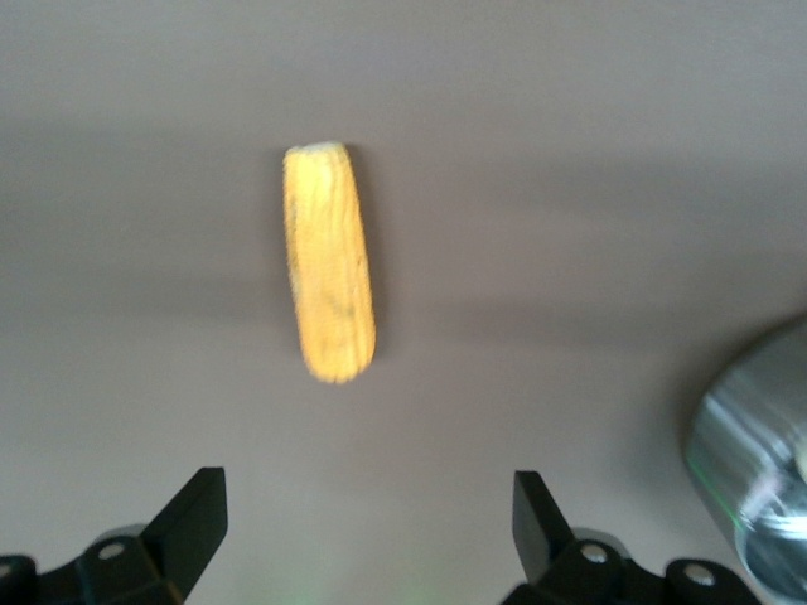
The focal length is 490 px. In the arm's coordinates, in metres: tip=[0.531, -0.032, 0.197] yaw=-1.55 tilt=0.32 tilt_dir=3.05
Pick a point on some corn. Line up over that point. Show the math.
Corn: at (329, 274)
Going straight down, the gripper lands at: (399, 269)
Offset right in the image ≈ -0.039 m
Offset up in the image ≈ 0.017 m
Image right, in the arm's axes = (cos(yaw), sin(yaw)) = (cos(-1.55), sin(-1.55)) = (0.021, -1.000)
Image up, in the arm's axes = (-sin(yaw), cos(yaw)) = (1.000, 0.021)
Move = offset right · image right + offset up · image up = -0.039 · (0.021, -1.000) + 0.017 · (1.000, 0.021) = (0.016, 0.039) m
New position = tip + move = (0.531, -0.032) + (0.016, 0.039) = (0.547, 0.007) m
Distance to move = √(0.016² + 0.039²) = 0.042 m
Lined up already (within 0.02 m)? 0.042 ≥ 0.02, so no
